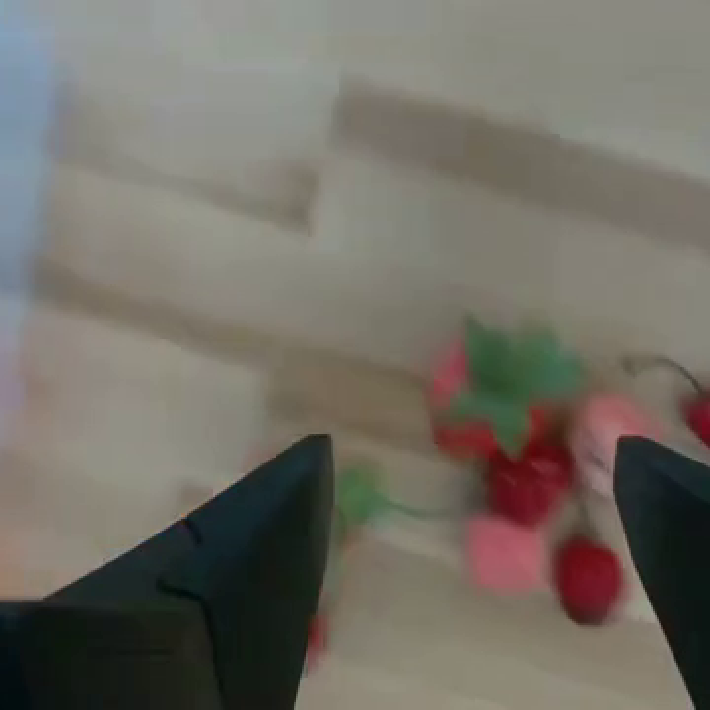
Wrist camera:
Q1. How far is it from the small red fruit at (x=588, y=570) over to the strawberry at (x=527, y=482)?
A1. 34 mm.

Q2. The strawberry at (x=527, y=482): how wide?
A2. 23 mm.

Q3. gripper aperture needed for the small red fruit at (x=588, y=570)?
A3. 19 mm.

